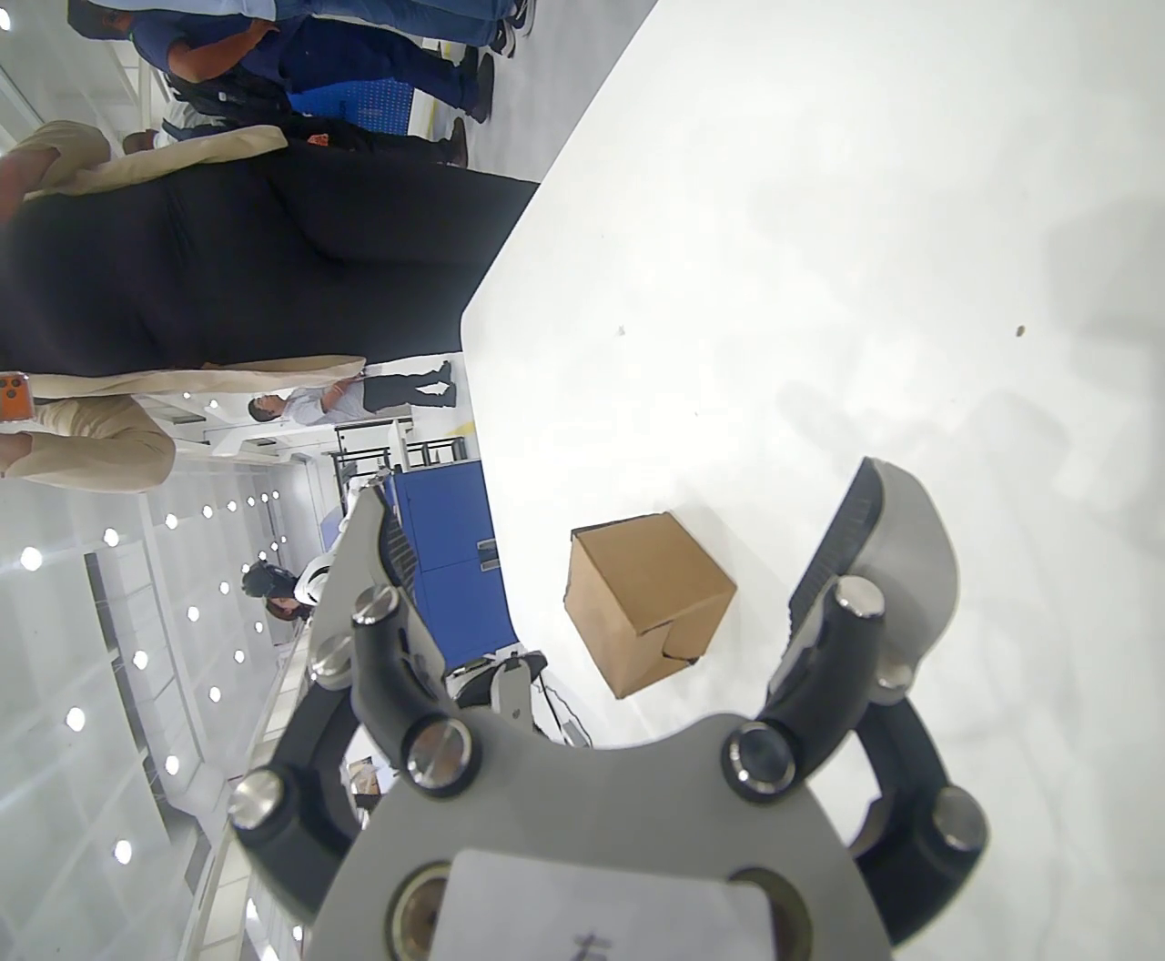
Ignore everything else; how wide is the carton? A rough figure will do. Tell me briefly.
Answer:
The estimated width of the carton is 11 cm.
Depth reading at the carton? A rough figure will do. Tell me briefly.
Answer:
Measured from the camera, the carton is 26 cm away.
